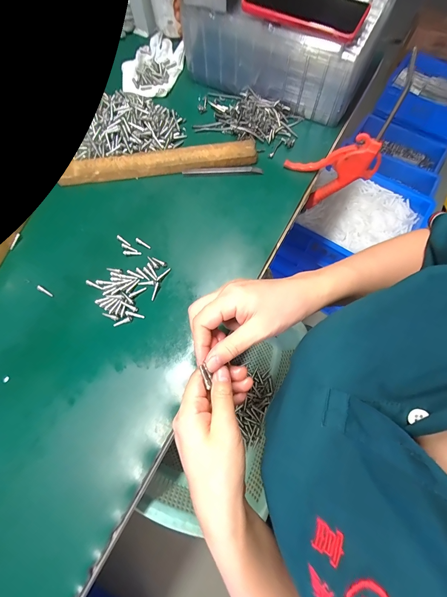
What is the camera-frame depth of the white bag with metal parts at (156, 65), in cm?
49.5
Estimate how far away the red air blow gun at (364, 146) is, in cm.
37.8
